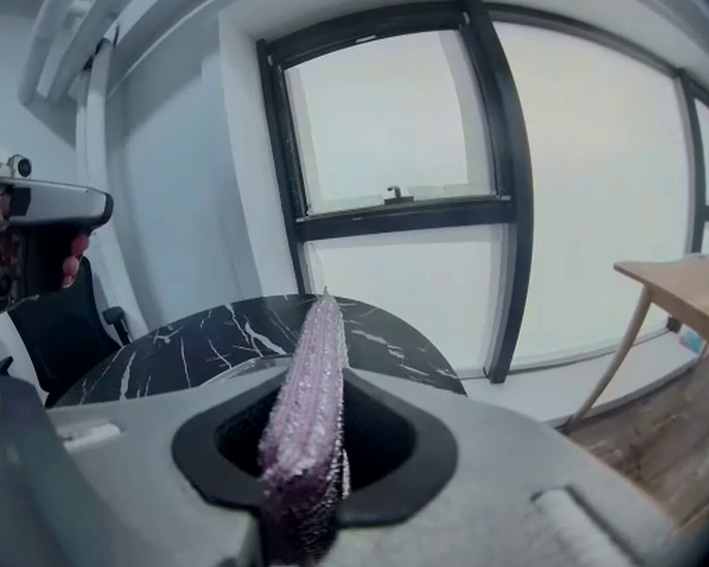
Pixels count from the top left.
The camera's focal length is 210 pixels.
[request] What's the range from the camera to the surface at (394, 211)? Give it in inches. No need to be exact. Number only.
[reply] 31
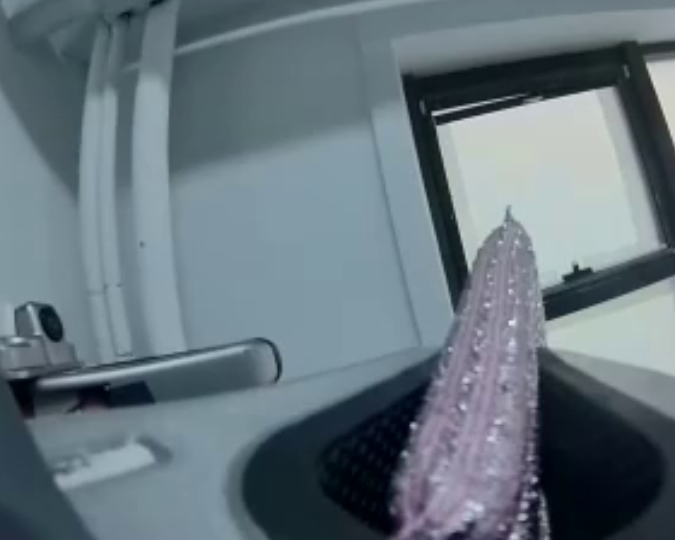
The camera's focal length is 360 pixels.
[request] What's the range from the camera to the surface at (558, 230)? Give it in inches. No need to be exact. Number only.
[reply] 45
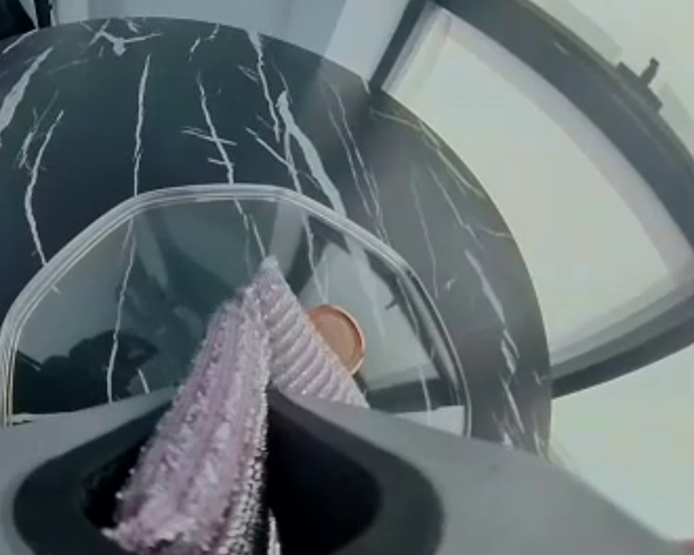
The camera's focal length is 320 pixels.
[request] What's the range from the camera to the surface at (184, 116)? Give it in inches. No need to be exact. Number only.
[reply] 10
